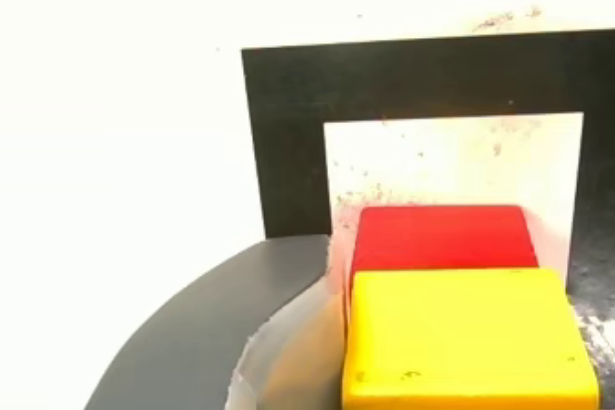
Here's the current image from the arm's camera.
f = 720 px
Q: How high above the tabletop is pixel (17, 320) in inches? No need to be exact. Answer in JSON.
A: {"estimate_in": 0}
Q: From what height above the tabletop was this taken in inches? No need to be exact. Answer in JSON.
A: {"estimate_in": 7}
